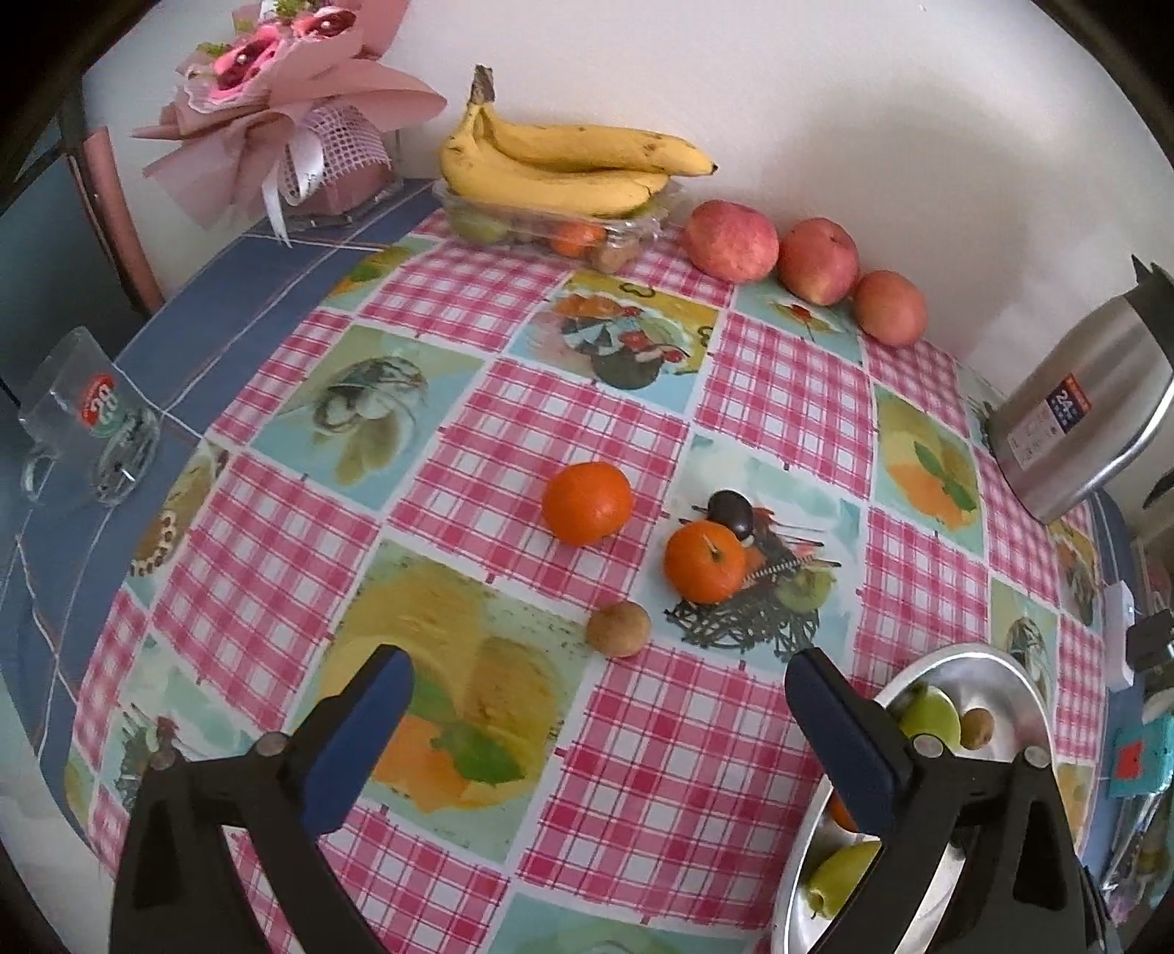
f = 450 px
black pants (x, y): can't see any black pants
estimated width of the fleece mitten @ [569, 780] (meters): not in frame
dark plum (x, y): [732, 512]
